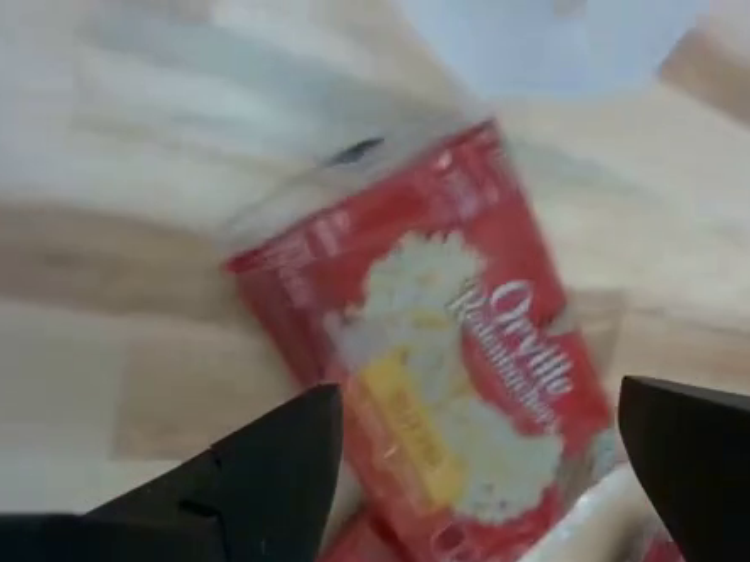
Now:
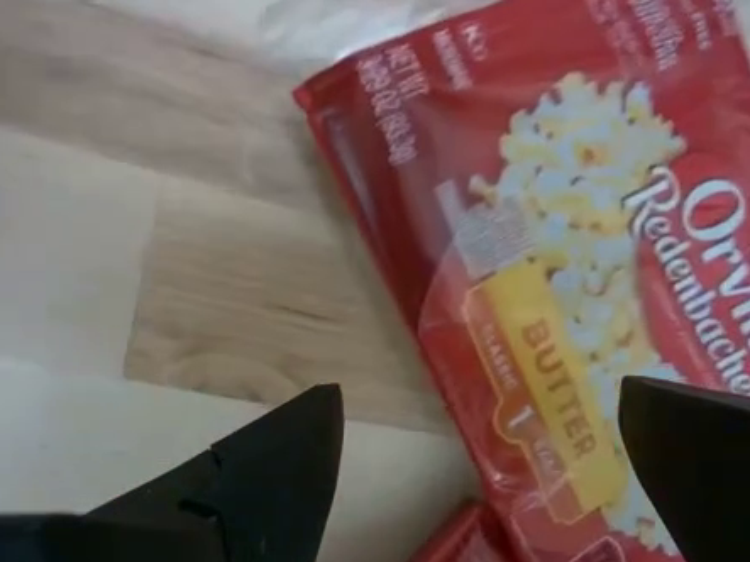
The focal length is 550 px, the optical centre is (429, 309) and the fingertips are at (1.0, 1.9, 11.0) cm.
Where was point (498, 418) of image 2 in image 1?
[374, 456]
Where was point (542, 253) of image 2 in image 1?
[397, 347]
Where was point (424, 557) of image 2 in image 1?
[332, 550]
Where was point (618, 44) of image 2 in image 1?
[437, 209]
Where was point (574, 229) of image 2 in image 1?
[417, 328]
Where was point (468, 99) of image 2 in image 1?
[339, 259]
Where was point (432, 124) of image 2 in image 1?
[317, 278]
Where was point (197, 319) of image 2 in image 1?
[163, 411]
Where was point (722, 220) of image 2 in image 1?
[516, 306]
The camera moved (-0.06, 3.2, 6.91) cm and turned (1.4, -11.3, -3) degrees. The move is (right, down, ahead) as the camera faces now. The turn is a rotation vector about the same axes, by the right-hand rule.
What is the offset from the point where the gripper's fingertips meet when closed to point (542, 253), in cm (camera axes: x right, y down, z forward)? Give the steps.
In image 1: (397, 347)
Lens distortion: small
Without the rotation = (397, 347) rotated by (-1.4, 11.3, 3) degrees = (504, 362)
Disparity in y = 362 - 253 = 109 px
Pixels from centre = 362 - 309 = 53 px
Depth = (focal length × move down - pixels from centre × move ahead) / disparity = (550 × 3.2 - 53 × 6.91) / 109 = (1760 - 366.23) / 109 = 1393.77 / 109 = 12.8 cm
Right of the camera = (x - centre x) × depth / focal length = (542 - 429) × 12.8 / 550 = 2.6 cm
Down from the camera = (y - centre y) × depth / focal length = (253 - 309) × 12.8 / 550 = -1.3 cm
From the fingertips = (right, down, depth) - fingertips = (2.6, -1.3, 12.8) - (1.0, 1.9, 11.0) = (1.6, -3.2, 1.8) cm
Between the fingers? no
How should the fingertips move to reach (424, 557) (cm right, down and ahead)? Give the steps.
In image 1: (332, 550)
Lens distortion: small
Without the rotation = (332, 550) rotated by (-1.4, 11.3, 3) degrees = (428, 559)
Disparity in x = 428 - 424 = 4 px, too small to triangulate
Estimated depth ≈ 14.7 cm
Right of the camera = (x - centre x) × depth / focal length = (424 - 429) × 14.7 / 550 = -0.1 cm
Down from the camera = (y - centre y) × depth / focal length = (557 - 309) × 14.7 / 550 = 6.6 cm
From the fingertips = (right, down, depth) - fingertips = (-0.1, 6.6, 14.7) - (1.0, 1.9, 11.0) = (-1.1, 4.7, 3.7) cm
Between the fingers? no
